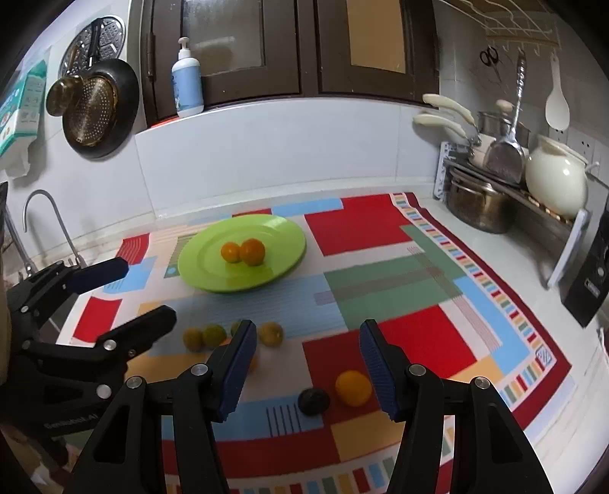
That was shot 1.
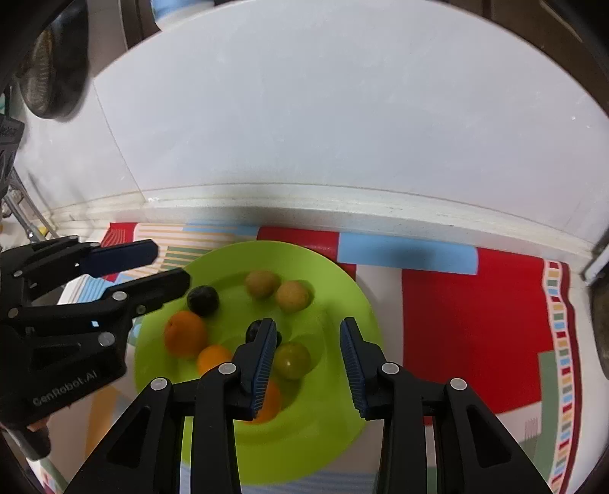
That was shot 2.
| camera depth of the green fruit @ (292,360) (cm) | 15.6 |
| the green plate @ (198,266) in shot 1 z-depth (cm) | 35.1 |
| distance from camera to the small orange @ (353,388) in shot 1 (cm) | 17.9 |
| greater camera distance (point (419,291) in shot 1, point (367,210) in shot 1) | point (367,210) in shot 1 |
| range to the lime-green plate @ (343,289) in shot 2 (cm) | 19.7 |
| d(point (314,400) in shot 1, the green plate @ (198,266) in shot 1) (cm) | 27.7 |
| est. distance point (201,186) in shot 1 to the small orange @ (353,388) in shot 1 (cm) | 46.4 |
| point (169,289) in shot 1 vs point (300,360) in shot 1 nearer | point (300,360) in shot 1 |
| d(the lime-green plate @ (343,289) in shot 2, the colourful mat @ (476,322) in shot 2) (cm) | 13.9 |
